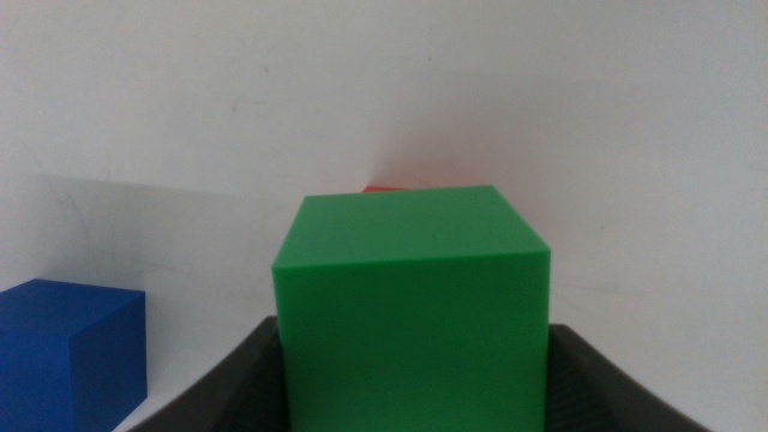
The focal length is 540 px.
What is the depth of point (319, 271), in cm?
9.9
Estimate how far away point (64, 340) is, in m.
0.180
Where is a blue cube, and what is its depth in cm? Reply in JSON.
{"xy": [72, 348], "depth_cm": 18.3}
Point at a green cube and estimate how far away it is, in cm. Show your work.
Pixel: (413, 299)
Edge pixels: (277, 308), (547, 308)
Span in the image = 547 - 277 = 270 px
True span ≈ 5.1 cm
Distance from the camera = focal length × true span / span in the image = 540 × 5.1 / 270 = 10.2 cm
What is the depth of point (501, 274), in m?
0.101
